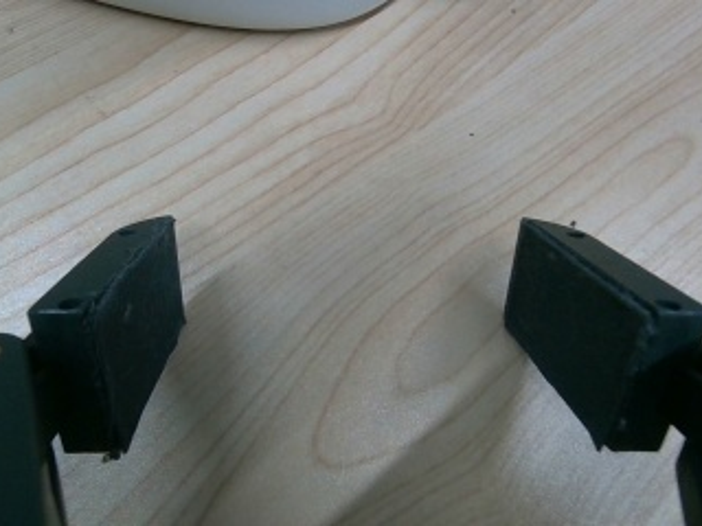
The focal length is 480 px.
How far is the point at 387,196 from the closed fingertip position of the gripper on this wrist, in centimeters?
2.1

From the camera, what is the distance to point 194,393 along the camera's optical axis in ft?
0.31

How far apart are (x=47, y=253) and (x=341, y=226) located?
6.8cm

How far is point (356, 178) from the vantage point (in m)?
0.12

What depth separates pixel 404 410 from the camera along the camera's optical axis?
9.8 cm

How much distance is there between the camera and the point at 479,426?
0.10 meters

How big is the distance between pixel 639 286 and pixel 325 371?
0.06 m

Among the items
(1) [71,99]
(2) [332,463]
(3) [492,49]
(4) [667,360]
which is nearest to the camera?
(4) [667,360]

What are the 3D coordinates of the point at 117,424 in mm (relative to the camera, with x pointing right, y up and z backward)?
(-33, -23, -64)

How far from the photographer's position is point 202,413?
3.69 inches

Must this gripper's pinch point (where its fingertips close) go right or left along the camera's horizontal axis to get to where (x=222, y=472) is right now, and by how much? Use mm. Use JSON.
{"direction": "left", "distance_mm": 26}

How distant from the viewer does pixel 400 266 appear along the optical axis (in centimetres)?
11.1

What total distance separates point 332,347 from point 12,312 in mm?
70

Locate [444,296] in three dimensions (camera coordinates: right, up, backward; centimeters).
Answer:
(2.1, -0.8, -10.9)

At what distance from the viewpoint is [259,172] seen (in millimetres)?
118

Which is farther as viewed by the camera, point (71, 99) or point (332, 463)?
point (71, 99)

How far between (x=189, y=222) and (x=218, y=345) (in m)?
0.03

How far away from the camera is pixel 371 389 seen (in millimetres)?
99

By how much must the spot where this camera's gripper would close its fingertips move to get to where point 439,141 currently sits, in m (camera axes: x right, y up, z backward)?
(0.022, 0.034, -0.015)

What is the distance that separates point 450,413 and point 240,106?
93mm

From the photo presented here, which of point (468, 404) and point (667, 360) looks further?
point (468, 404)

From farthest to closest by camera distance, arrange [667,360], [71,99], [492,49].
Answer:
[492,49]
[71,99]
[667,360]

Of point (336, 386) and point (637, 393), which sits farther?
point (336, 386)

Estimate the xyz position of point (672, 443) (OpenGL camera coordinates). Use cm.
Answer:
(6.1, -3.5, -9.6)

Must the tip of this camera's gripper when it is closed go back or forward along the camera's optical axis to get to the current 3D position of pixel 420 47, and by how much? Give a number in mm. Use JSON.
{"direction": "forward", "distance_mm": 29}

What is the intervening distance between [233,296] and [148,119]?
0.184 ft

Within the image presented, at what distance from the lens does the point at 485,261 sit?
114mm
